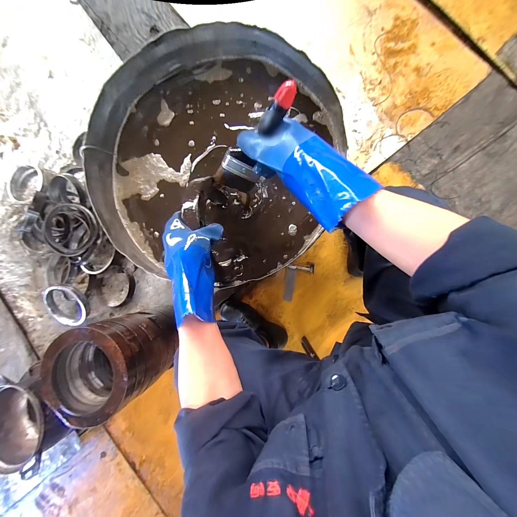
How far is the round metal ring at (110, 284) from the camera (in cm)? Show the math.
Opposite edges: (95, 288), (135, 288)
Physical span across the line of sight ≈ 16.0 cm
Span in the image = 135 - 95 = 40 px
Focal length ≈ 220 px
Distance = focal length * physical span / span in the image = 220 * 16.0 / 40 = 88.0 cm
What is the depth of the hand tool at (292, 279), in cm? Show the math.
Opposite edges: (312, 263), (283, 300)
Physical span across the line of sight ≈ 17.6 cm
Span in the image = sqrt((312 - 283)^2 + (300 - 263)^2) = 47 px
Distance = focal length * physical span / span in the image = 220 * 17.6 / 47 = 82.4 cm
